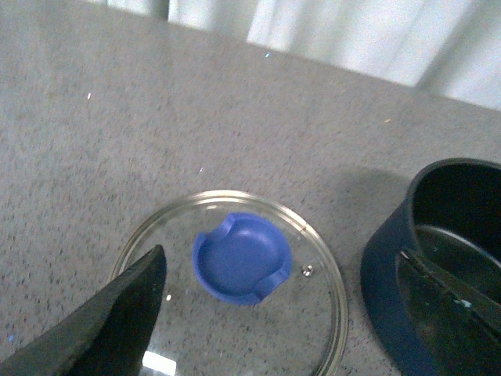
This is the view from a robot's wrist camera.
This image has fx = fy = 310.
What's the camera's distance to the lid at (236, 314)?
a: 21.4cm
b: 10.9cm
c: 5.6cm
a
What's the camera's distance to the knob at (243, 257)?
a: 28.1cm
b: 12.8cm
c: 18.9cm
c
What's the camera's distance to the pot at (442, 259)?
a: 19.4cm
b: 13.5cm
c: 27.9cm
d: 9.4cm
c
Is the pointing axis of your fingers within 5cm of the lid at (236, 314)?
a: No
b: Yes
a
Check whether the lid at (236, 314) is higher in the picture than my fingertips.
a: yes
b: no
b
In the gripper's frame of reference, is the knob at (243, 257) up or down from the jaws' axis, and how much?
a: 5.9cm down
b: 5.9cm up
a
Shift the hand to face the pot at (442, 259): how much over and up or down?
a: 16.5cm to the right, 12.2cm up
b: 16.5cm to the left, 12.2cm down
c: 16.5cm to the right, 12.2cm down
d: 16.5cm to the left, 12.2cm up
c
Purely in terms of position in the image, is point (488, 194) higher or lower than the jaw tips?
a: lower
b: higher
b
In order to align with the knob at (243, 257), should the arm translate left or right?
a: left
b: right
a
